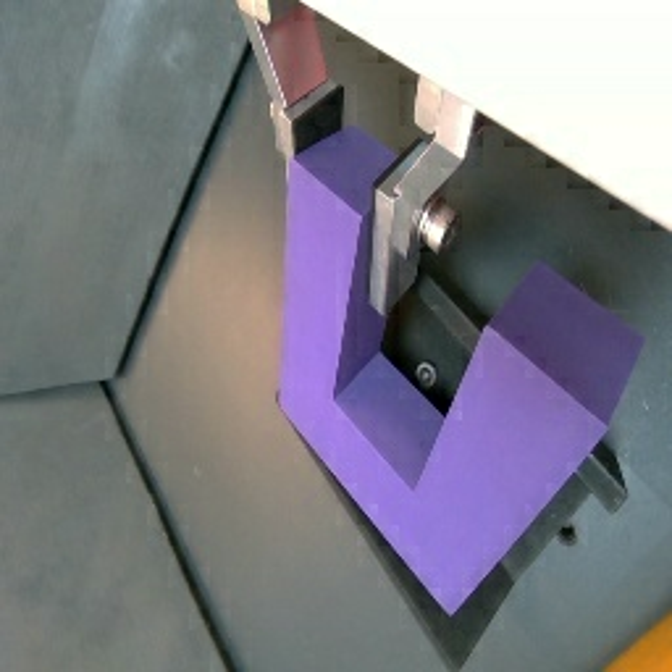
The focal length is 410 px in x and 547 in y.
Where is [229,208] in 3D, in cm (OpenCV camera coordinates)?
(-6.7, -6.5, 27.9)

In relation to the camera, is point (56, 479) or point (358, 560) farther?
point (56, 479)

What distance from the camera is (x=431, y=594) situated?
16.4cm

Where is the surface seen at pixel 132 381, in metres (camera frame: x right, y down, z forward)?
(-0.161, 0.029, 0.335)

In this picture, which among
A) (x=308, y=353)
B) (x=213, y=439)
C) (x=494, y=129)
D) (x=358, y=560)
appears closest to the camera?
(x=308, y=353)

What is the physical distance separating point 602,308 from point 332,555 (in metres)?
0.175

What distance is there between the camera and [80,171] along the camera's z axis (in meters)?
0.282

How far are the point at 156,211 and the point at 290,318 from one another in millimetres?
182

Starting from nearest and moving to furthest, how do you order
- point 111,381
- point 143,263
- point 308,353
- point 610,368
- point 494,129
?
1. point 610,368
2. point 308,353
3. point 494,129
4. point 143,263
5. point 111,381

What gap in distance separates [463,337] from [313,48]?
89 mm

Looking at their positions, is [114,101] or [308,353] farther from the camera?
[114,101]

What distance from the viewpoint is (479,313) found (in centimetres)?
18.6

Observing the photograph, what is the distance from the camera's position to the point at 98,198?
0.288m

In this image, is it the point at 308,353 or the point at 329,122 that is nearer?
the point at 329,122

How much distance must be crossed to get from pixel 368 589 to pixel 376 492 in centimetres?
7.9

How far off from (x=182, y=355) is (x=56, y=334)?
0.109 m

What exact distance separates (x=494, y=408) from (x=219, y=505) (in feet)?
0.734

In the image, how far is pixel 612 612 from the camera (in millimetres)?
164

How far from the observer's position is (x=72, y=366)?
0.329 m

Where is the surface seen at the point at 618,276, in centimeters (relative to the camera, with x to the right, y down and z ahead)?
(11.7, -1.8, 16.4)

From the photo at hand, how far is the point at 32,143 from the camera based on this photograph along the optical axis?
275 millimetres

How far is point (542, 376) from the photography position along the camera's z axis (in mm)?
94

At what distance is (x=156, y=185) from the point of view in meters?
0.288
